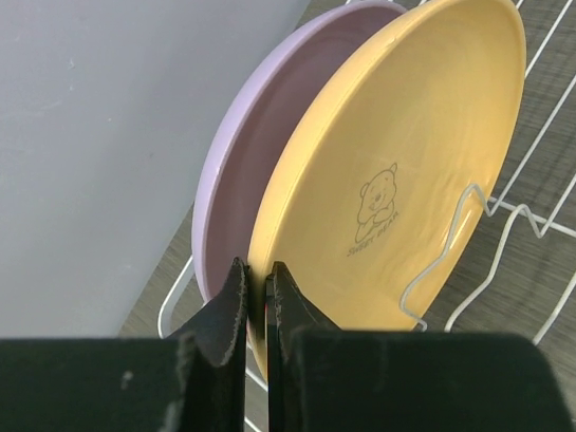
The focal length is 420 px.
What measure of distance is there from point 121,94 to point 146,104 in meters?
0.026

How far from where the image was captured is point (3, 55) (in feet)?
0.856

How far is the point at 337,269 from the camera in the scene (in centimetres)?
17.1

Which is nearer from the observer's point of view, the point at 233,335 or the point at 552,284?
the point at 233,335

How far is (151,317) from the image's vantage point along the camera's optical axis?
40.8cm

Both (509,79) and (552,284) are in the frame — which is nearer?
(509,79)

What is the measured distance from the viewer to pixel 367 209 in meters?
0.169

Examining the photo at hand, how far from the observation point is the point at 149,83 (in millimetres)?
352

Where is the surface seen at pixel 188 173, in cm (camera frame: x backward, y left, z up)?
(-42.9, 10.4, 4.4)

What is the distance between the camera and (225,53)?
1.316ft

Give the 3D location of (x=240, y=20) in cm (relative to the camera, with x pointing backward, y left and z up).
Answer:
(-39.8, 4.6, 18.9)

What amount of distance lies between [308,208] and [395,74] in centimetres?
5.6

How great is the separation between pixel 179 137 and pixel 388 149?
28.4cm

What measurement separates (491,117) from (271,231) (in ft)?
0.454

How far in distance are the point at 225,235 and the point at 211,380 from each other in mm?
136

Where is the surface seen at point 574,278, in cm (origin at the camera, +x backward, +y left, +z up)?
(-27.0, -18.3, -4.0)

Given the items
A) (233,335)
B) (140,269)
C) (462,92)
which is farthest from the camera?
(140,269)

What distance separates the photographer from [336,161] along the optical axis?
145 mm

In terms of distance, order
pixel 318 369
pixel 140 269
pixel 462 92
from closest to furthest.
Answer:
1. pixel 318 369
2. pixel 462 92
3. pixel 140 269

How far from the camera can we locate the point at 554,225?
0.932 ft

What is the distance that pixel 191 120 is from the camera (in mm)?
404

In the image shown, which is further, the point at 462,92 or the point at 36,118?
the point at 36,118

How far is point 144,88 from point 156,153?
0.064m
